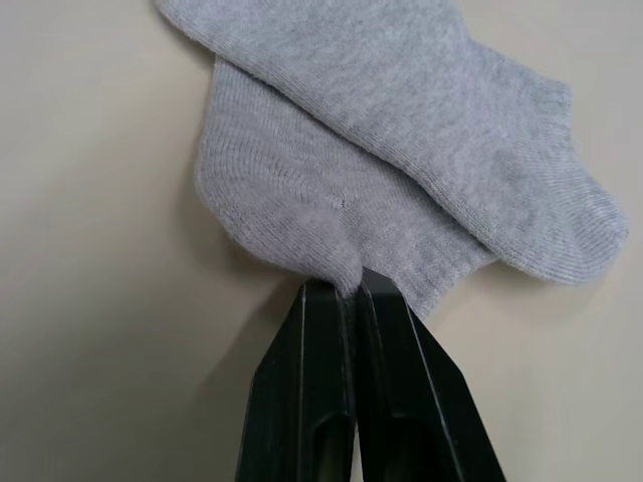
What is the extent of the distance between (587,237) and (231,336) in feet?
0.339

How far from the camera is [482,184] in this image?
4.24 inches

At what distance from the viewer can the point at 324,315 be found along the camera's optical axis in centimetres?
6.9

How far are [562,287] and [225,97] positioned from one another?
11.1 cm

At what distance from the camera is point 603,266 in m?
0.112

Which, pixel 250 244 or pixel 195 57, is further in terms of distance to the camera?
pixel 195 57

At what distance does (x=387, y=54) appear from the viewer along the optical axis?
11.8 centimetres

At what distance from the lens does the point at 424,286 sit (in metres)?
0.100

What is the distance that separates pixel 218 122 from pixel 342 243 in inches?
1.85

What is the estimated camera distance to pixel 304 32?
11.6cm

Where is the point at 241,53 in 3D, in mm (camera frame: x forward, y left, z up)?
(111, 23, 52)

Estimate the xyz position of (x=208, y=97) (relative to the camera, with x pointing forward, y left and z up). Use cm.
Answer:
(11.4, 3.3, 4.1)

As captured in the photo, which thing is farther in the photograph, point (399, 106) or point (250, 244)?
point (399, 106)

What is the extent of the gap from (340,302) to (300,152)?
4.9 cm

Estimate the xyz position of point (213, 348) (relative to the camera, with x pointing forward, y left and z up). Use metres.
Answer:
(0.091, 0.025, -0.026)

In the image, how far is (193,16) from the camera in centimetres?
11.6

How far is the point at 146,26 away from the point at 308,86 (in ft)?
0.184

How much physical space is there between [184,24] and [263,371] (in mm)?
104

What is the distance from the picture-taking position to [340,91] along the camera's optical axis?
0.360 ft

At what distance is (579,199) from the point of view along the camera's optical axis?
119 millimetres
